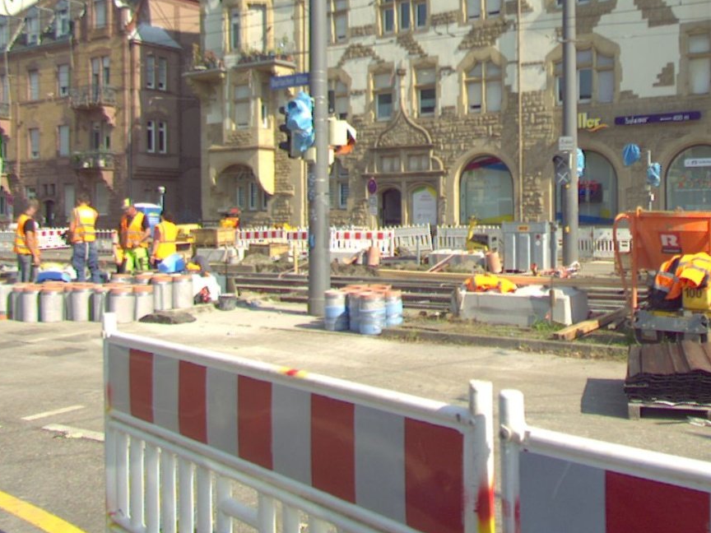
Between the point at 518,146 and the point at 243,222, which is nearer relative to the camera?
the point at 518,146

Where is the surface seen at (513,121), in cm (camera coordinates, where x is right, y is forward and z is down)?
(617, 3125, -548)

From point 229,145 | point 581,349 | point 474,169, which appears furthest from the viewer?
point 229,145

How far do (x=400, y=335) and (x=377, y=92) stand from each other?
26384 millimetres

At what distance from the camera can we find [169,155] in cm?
4713

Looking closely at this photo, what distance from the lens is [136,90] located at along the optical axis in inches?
1780

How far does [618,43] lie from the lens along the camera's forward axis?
28.6 m

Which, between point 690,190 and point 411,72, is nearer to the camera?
point 690,190

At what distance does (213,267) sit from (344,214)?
1179 cm

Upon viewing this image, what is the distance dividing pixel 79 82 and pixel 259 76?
1542cm

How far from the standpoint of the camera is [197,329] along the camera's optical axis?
1229 cm

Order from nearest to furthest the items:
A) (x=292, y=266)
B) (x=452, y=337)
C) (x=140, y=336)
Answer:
1. (x=452, y=337)
2. (x=140, y=336)
3. (x=292, y=266)

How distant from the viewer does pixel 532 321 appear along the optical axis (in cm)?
1005

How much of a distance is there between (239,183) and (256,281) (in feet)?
55.8

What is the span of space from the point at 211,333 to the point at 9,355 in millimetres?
2609

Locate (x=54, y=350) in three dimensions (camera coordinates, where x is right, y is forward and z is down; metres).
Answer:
(-3.73, 10.70, 1.01)

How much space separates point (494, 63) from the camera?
104ft

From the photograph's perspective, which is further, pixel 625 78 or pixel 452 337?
pixel 625 78

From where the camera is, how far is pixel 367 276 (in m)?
22.3

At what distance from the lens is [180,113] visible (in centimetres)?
4800

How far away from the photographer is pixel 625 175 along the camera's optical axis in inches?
1128

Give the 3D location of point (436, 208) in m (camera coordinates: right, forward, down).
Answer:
(3.40, 33.76, -2.34)

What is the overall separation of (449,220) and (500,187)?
245 cm
